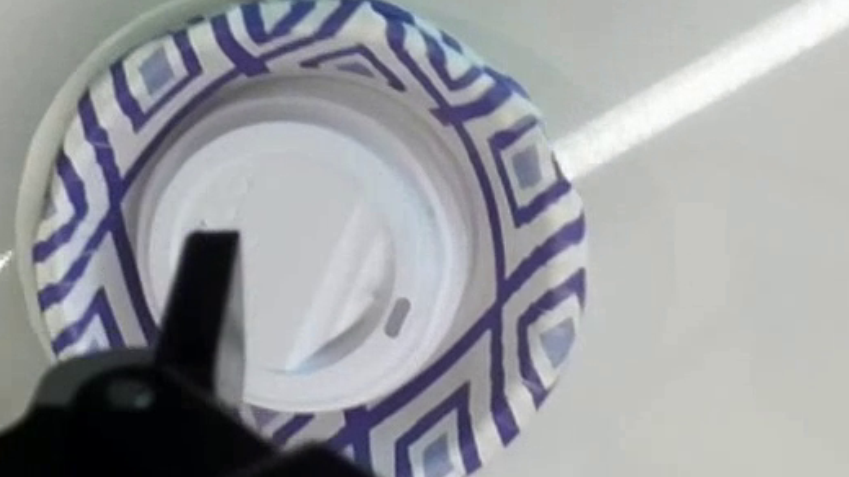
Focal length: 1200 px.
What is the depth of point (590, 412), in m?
0.41
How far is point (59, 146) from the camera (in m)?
0.33
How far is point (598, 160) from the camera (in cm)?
39.2
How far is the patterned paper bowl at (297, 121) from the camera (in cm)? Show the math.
Real size ~ 15.0 cm
Edges: (68, 119), (579, 320)
Size in the image = sqrt((579 - 68)**2 + (320 - 119)**2) = 549 px
Distance from the camera = focal length * real size / size in the image = 1200 * 15.0 / 549 = 32.8 cm
